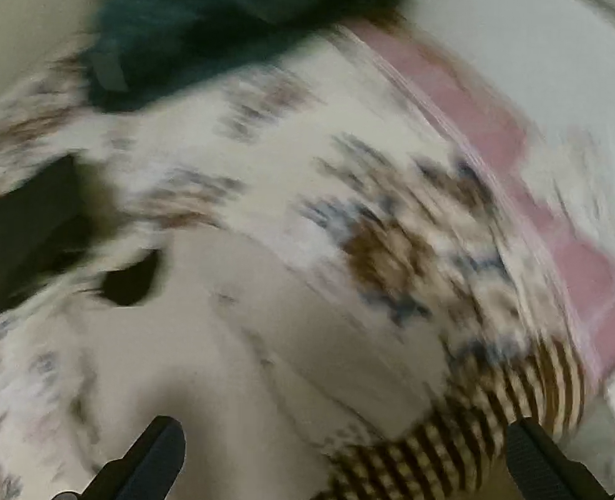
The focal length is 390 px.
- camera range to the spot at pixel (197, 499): 47.9 cm
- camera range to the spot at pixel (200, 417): 52.9 cm
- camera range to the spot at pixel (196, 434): 51.9 cm
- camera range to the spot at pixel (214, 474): 49.2 cm
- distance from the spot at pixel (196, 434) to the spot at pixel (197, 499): 10.5 cm
